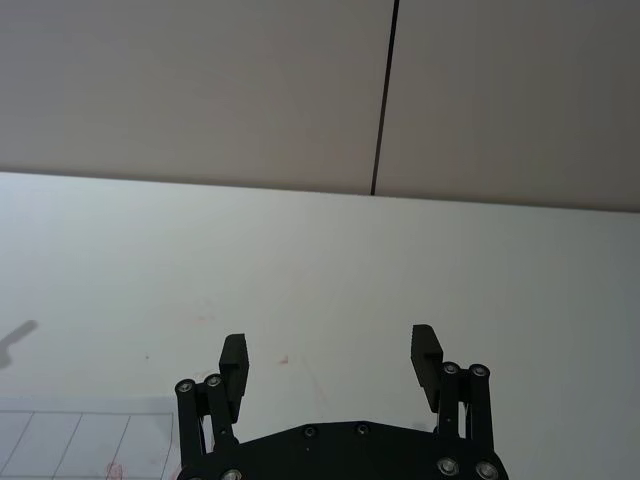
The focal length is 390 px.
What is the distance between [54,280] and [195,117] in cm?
22.0

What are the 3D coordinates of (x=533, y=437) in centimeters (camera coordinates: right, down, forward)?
(14.8, 13.8, 27.2)

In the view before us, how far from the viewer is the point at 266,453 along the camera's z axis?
0.104 meters

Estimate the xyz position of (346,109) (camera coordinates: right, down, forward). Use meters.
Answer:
(0.026, -0.141, 0.423)

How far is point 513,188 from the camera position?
462mm

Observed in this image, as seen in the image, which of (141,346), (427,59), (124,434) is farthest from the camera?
(427,59)

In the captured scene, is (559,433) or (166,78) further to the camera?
(166,78)

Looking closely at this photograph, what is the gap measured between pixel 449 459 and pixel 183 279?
0.303m

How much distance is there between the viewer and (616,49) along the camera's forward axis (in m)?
0.369

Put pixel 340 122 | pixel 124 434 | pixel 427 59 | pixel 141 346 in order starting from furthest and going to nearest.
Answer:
pixel 340 122 > pixel 427 59 > pixel 141 346 > pixel 124 434

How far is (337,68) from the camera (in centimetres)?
39.9

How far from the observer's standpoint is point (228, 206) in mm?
431

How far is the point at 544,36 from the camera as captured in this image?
0.367 metres

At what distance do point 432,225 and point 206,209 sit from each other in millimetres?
247

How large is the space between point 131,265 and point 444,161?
1.141ft

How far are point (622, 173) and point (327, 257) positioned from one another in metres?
0.352

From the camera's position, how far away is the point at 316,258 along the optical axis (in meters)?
0.387

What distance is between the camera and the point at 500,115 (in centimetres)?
41.3

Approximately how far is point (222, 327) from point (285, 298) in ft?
0.195

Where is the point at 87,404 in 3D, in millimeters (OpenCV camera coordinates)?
(-163, 115, 271)

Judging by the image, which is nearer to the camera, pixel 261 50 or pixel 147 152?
pixel 261 50

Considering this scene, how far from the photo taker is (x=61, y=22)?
0.394 m

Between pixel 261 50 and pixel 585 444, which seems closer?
pixel 585 444
